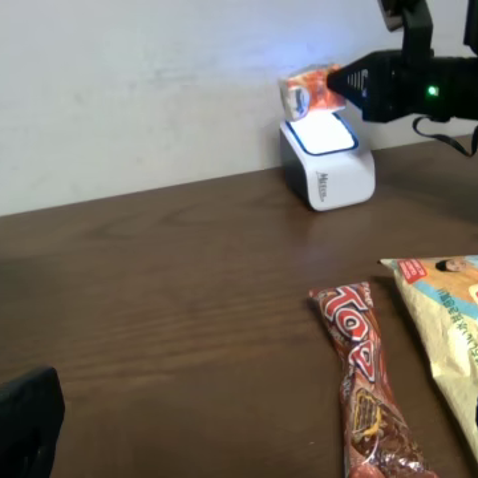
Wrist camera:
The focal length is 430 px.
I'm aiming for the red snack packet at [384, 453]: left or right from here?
Right, judging by the image.

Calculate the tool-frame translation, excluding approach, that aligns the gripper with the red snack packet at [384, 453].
It's 6.4 cm to the right and 13.6 cm down in the gripper's frame.

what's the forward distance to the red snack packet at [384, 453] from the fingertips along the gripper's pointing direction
Approximately 8.8 cm.

